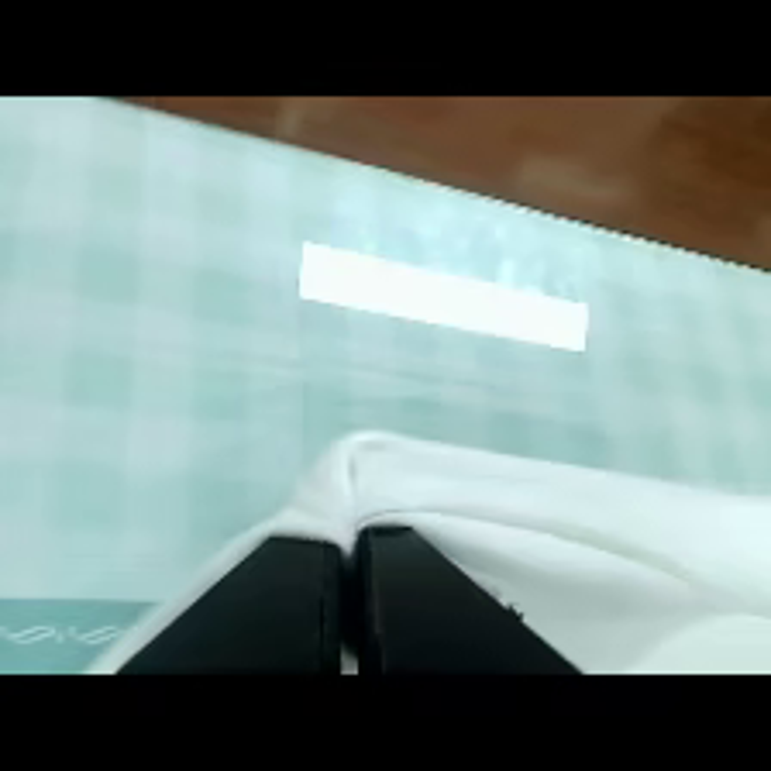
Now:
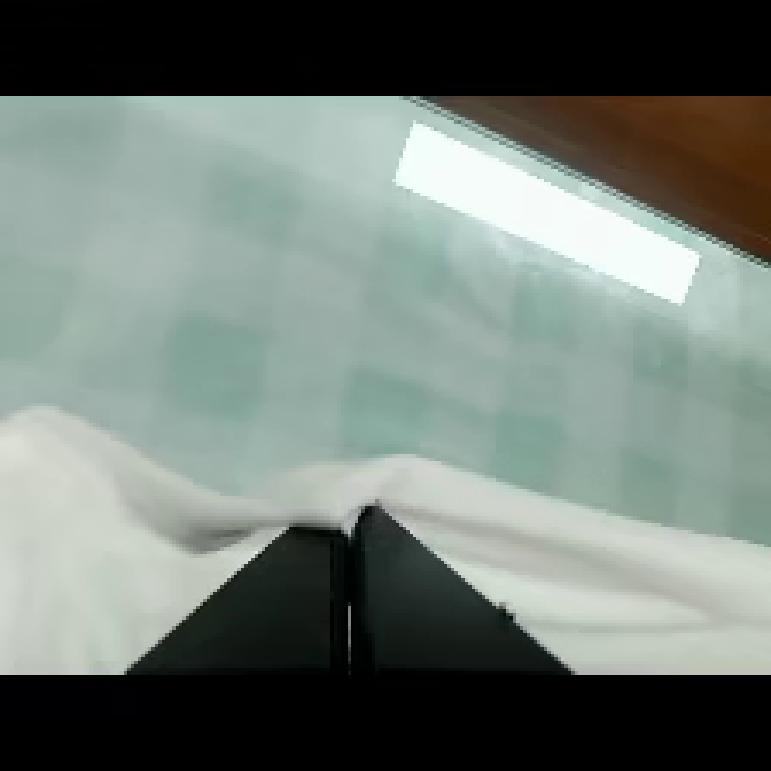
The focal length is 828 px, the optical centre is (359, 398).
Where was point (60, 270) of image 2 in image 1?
out of view
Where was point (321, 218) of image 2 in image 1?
[145, 194]
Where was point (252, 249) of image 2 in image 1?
[106, 213]
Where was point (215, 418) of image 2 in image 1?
[101, 300]
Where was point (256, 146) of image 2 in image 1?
[98, 161]
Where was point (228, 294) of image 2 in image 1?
[96, 236]
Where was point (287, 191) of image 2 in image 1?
[121, 182]
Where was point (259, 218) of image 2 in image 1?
[107, 197]
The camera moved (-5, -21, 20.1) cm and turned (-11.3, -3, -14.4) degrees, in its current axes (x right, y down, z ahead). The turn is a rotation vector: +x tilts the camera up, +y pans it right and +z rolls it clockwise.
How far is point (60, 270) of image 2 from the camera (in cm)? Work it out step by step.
Match in image 1: out of view, so can't triangulate
Depth ~ 29.5 cm
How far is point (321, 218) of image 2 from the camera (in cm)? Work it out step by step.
Match in image 1: (145, 194)
Lens distortion: small
Corrected for the turn = (145, 194) rotated by (11.3, 3, 14.4) degrees = (258, -32)
Disparity in y = -32 - 218 = -250 px
Pixels from centre = -32 - 398 = -430 px
Depth = (focal length * move down - pixels from centre * move ahead) / disparity = (828 * (-21) - (-430) * 20.1) / (-250) = (-17388 - (-8643)) / (-250) = -8745 / (-250) = 35.0 cm
